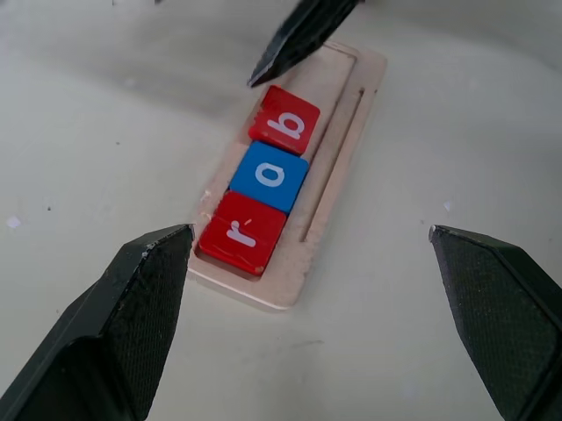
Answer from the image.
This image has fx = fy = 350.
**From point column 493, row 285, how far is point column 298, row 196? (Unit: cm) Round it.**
About 11cm.

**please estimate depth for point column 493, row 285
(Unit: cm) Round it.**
Looks like 7cm.

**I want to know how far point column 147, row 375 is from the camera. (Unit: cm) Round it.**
Roughly 7cm.

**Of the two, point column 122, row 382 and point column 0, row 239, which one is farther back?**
Point column 0, row 239, it's more distant.

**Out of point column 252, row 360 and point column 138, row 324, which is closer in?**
Point column 138, row 324.

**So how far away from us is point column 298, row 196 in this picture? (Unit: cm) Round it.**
Point column 298, row 196 sits about 17cm away.

